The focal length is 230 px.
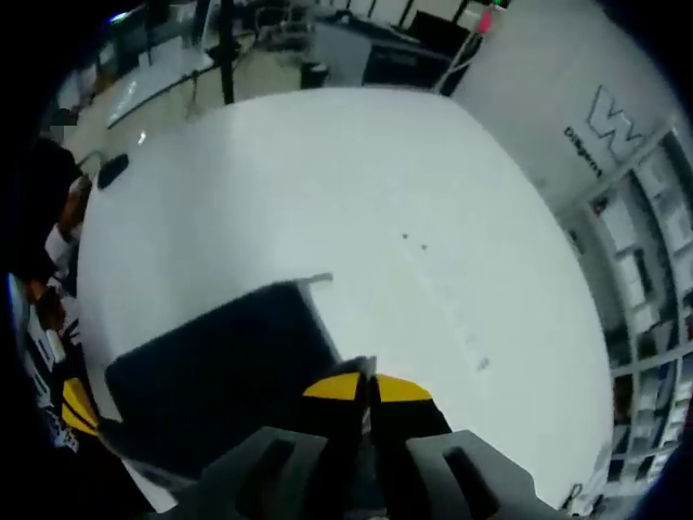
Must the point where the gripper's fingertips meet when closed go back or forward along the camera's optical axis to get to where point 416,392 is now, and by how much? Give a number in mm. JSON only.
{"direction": "back", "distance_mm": 37}

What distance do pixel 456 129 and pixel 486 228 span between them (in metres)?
0.361

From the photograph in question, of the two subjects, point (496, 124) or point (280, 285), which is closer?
point (280, 285)

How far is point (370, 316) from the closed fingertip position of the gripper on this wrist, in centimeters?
14.7

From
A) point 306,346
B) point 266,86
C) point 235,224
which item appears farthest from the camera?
point 266,86

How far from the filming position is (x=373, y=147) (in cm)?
39.6

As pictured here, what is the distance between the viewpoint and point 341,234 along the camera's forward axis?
30.7 centimetres

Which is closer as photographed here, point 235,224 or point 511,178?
point 235,224

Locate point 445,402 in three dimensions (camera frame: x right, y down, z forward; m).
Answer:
(0.112, 0.175, 0.254)

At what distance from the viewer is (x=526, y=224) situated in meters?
0.454

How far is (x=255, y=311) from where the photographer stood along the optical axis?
0.235m

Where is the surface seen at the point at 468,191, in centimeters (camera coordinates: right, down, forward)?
(22.4, -16.5, 42.3)

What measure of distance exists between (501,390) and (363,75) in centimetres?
220.4

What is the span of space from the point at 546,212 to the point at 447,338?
580 millimetres

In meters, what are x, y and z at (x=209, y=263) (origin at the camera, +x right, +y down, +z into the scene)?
(-0.192, -0.008, 0.245)

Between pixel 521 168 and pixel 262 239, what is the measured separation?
250.5cm

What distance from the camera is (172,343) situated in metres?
0.191

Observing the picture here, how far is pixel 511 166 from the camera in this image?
56.1 centimetres

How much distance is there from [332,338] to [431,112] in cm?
67.0

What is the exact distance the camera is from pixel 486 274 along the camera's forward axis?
1.151 ft

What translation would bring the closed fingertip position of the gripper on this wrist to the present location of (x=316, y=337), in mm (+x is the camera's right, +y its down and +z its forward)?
(-60, 18, 114)

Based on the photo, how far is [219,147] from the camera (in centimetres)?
31.3

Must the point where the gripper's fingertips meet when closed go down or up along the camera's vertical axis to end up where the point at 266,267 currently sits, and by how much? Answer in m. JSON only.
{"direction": "up", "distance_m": 0.059}

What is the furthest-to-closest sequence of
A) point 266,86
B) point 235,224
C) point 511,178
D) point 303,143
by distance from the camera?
point 266,86 → point 511,178 → point 303,143 → point 235,224

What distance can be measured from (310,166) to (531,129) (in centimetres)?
235.9

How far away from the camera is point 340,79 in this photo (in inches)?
64.06
